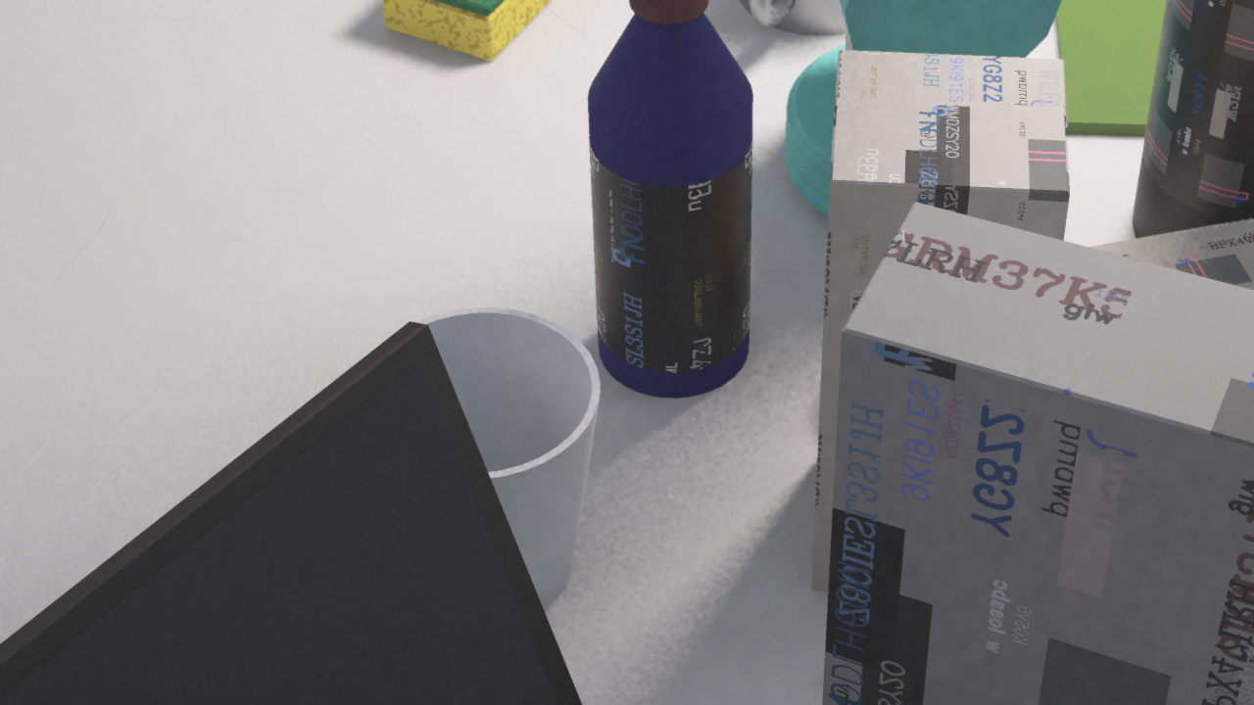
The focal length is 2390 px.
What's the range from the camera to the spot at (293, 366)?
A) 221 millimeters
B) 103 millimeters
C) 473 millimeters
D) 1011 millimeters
D) 1011 millimeters
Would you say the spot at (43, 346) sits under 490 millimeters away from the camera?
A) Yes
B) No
B) No
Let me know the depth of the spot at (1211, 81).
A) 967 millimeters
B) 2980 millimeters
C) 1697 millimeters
A) 967 millimeters
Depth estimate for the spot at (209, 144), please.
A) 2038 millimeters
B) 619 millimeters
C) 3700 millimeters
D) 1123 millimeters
D) 1123 millimeters
